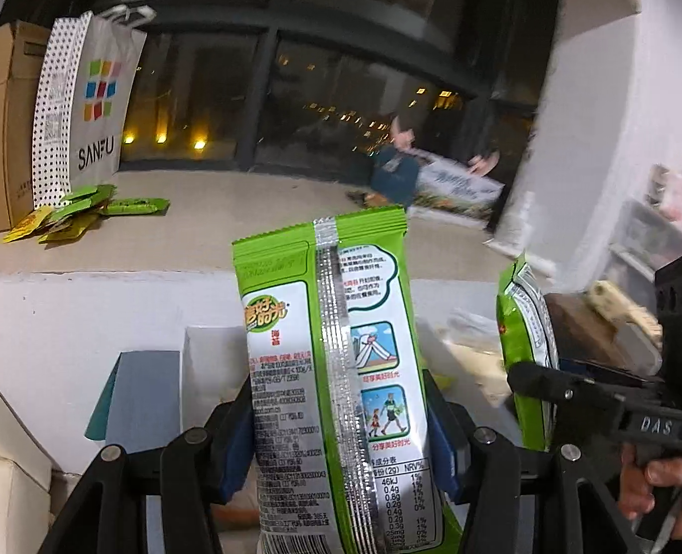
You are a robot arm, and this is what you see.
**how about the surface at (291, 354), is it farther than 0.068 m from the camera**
yes

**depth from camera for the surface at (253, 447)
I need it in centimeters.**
It's roughly 8.3 cm from the lens.

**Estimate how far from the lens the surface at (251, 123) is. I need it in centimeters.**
Approximately 73.5 cm.

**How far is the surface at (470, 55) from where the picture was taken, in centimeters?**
76.3 cm or so.

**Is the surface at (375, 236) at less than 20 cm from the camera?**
yes

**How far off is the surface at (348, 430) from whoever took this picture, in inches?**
Depth: 3.1 in.

